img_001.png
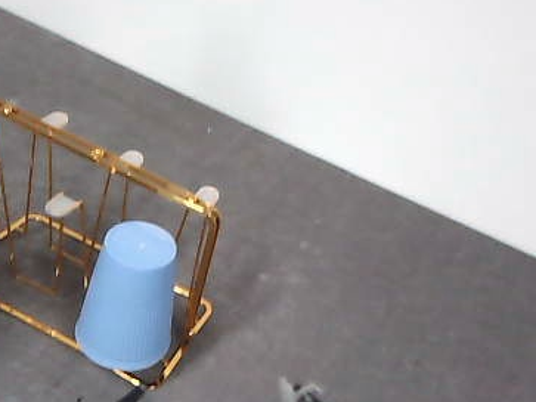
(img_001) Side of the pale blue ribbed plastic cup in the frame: left.
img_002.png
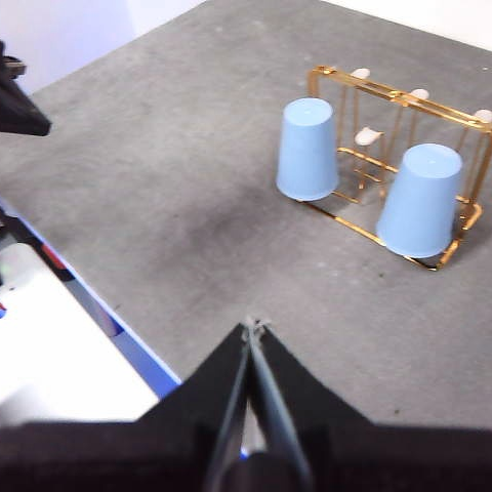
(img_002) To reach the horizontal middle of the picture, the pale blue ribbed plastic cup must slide left.
